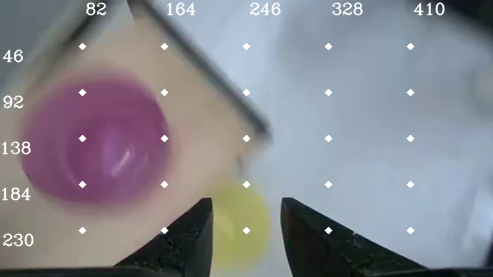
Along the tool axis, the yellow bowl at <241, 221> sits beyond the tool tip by 323 mm.
